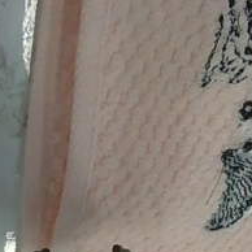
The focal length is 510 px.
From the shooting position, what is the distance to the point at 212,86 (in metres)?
0.151

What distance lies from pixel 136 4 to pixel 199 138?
1.81 inches

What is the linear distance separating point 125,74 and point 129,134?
0.018 meters

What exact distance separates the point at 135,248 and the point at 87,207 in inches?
1.07

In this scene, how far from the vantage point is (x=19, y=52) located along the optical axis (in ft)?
0.419

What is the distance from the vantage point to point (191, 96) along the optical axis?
5.87 inches

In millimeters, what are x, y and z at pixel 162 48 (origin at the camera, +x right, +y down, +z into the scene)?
(9, -20, 139)

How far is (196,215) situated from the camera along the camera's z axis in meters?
0.171

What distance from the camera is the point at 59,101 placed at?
137 millimetres

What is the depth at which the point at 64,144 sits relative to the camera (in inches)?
5.60

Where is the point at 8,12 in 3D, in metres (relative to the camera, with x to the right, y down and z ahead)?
(-0.028, -0.026, 0.122)

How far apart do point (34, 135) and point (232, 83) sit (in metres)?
0.059

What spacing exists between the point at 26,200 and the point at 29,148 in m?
0.018

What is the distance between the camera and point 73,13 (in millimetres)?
128

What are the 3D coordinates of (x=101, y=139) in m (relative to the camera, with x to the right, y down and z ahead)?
(-0.007, 0.004, 0.144)

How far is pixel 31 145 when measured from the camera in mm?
141

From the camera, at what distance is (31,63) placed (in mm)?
130
